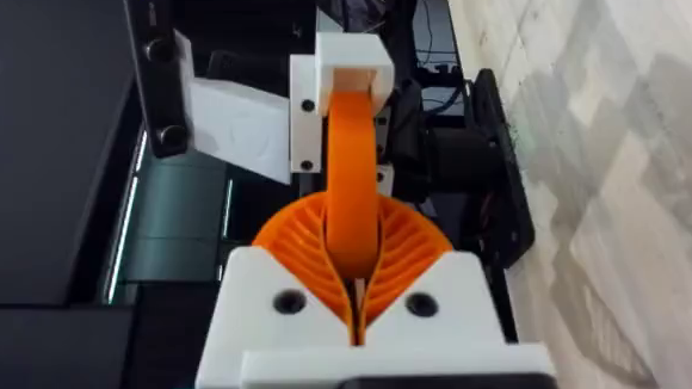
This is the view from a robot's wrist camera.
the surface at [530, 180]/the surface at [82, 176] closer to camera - the surface at [530, 180]
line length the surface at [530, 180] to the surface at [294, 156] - 21 centimetres
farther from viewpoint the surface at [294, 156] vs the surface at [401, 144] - the surface at [401, 144]
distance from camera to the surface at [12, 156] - 245 centimetres
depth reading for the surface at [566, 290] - 31 centimetres
